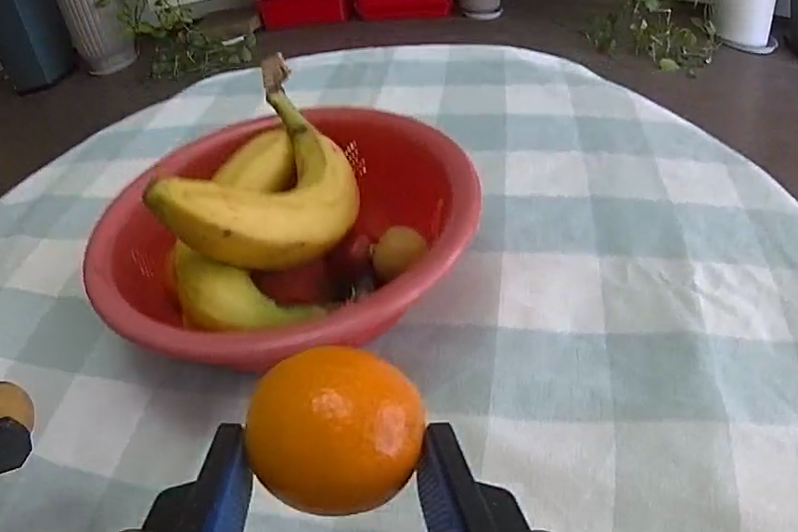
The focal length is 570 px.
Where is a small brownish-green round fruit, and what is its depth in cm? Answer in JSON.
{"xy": [400, 248], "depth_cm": 26.5}
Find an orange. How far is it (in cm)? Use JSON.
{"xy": [332, 432], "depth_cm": 10.6}
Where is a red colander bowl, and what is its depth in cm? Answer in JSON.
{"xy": [415, 176], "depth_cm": 29.8}
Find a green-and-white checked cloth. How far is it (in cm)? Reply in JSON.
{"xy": [652, 348], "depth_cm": 23.4}
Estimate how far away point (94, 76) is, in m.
2.216
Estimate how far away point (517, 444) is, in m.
0.215
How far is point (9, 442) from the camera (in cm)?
16.8
